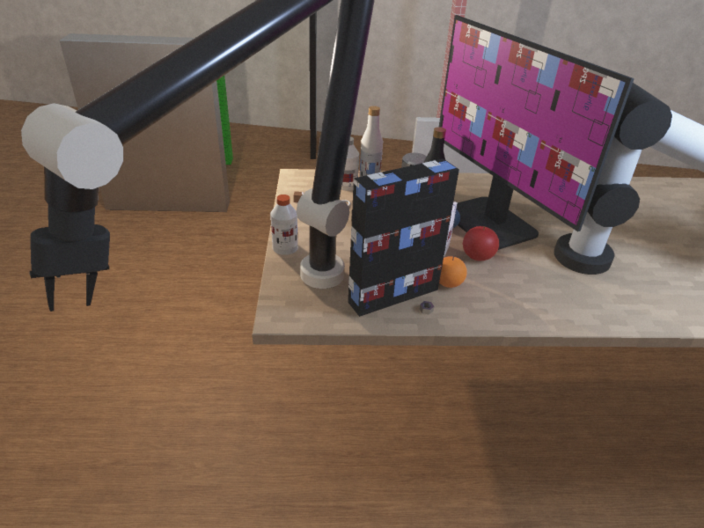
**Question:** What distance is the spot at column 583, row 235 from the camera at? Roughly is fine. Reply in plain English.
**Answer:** It's roughly 4 feet from the lens.

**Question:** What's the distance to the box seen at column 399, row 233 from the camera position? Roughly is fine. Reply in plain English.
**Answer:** It's 3 feet away.

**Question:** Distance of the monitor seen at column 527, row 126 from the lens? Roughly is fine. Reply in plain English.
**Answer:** I'd say 4 feet.

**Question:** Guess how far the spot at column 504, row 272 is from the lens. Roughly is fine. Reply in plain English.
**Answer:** 4 feet from the camera.

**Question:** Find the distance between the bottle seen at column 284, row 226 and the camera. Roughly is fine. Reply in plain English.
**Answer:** Depth: 4 feet.

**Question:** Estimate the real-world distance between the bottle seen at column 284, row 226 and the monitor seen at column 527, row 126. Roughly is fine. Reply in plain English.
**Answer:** About 2 feet apart.

